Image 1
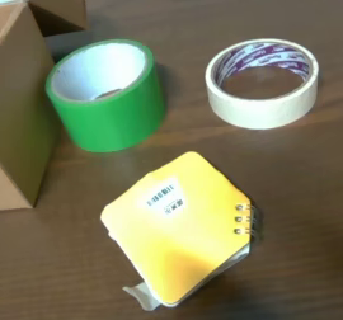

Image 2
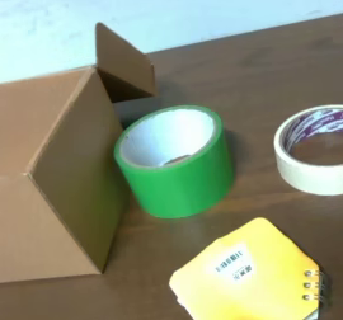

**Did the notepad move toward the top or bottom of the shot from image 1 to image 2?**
bottom

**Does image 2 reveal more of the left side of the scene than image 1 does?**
yes

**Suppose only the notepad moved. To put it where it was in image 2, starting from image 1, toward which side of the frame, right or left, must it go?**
right

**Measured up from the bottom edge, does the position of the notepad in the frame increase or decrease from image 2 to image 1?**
increase

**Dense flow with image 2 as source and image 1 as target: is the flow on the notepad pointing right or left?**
left

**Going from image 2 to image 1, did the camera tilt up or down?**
down

